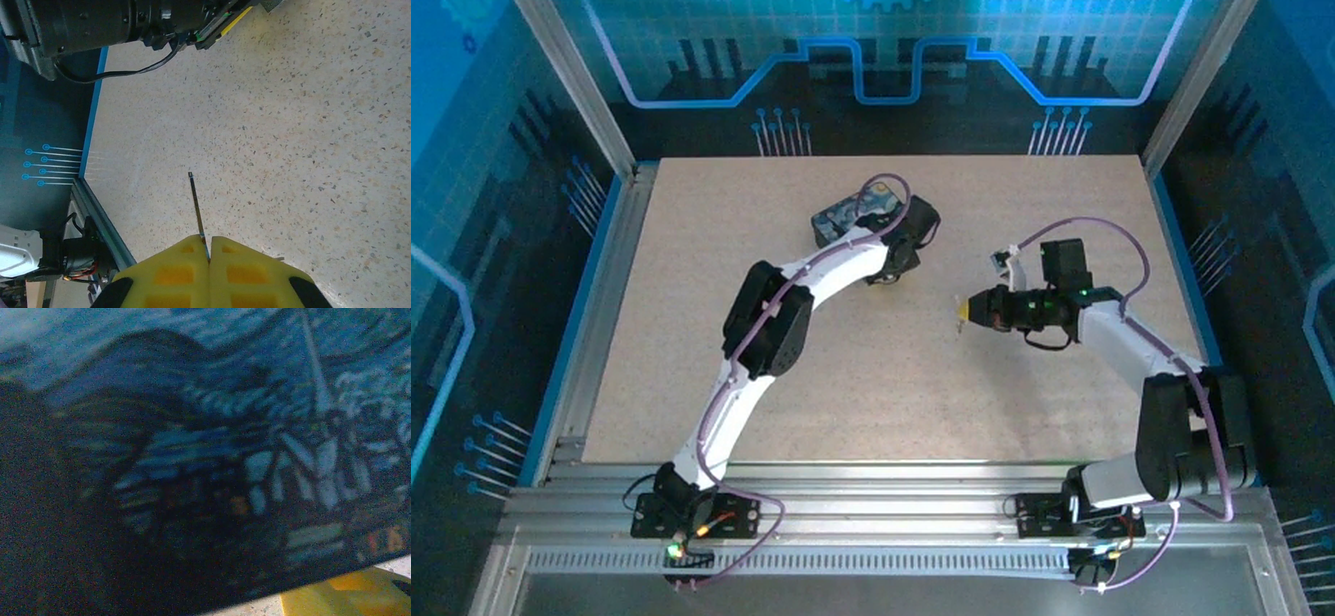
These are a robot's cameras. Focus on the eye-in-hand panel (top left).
<question>From where this photo was taken, how far away is the spot at (150, 38)? Reply in plain English.</question>
<answer>In camera coordinates, the spot at (150, 38) has a depth of 153 millimetres.</answer>
<question>What is the true 3D distance from the spot at (211, 192) to the spot at (48, 47)? Reply in plain English.</question>
<answer>Measured in 3D, the distance from the spot at (211, 192) to the spot at (48, 47) is 204 millimetres.</answer>
<question>Work out which of the spot at (211, 192) and the spot at (19, 97) is closer to the camera. Reply in plain English.</question>
<answer>Of the spot at (19, 97) and the spot at (211, 192), the one nearer the lens is the spot at (211, 192).</answer>
<question>Is it the case that the spot at (24, 42) lies farther from the camera than the spot at (206, 261)?</question>
<answer>yes</answer>
<question>Can you estimate how far the spot at (148, 166) is from the spot at (206, 261)? Reply in plain English.</question>
<answer>distance from the spot at (206, 261) to the spot at (148, 166) is roughly 346 millimetres</answer>
<question>How far does the spot at (148, 166) lie from the point of view of this shot? Reply in plain English.</question>
<answer>The z-distance from the camera to the spot at (148, 166) is 405 millimetres.</answer>
